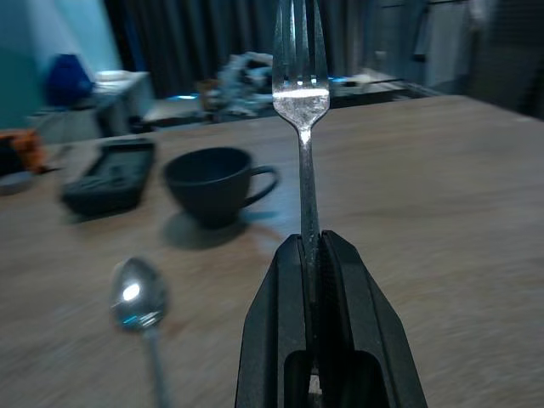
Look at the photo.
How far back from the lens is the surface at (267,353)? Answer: approximately 65 mm
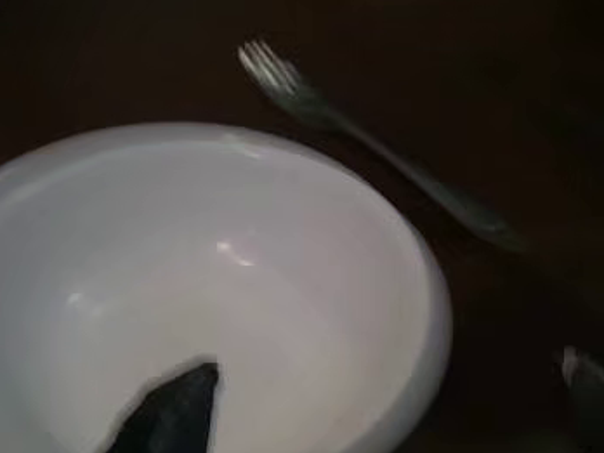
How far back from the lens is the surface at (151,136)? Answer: approximately 271 mm
